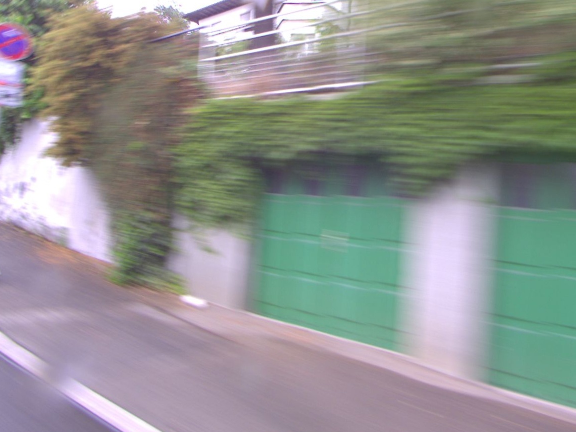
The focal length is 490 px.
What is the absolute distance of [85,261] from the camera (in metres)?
8.56

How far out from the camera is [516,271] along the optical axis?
4.31 metres

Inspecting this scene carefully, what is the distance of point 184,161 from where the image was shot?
23.1ft

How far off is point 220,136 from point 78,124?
2.95 meters

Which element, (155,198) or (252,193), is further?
(155,198)

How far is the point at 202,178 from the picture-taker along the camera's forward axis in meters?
6.78

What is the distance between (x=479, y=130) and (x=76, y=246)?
7342mm

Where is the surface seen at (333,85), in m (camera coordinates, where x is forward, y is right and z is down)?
(5.71, 0.54, -1.46)

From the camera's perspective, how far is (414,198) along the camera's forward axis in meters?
4.79

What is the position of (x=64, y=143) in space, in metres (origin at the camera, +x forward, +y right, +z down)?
(8.36, -3.51, -1.12)

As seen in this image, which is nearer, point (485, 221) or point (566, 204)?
point (566, 204)

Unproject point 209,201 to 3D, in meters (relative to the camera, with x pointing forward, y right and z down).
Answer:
(6.63, -1.00, -0.18)

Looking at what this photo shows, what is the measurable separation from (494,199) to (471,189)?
0.87 ft

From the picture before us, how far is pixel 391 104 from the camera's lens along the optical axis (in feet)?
15.9

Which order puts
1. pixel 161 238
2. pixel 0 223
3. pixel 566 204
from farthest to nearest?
pixel 0 223 > pixel 161 238 > pixel 566 204

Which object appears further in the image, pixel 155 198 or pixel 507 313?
pixel 155 198

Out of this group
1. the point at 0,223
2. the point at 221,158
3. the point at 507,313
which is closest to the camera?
the point at 507,313

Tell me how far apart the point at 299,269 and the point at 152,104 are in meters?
3.14

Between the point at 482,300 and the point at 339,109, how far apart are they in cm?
243

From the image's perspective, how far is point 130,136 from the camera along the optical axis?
7.31 meters

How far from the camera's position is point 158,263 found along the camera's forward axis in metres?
7.20

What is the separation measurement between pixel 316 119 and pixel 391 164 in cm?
97

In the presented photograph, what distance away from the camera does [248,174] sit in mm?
6326
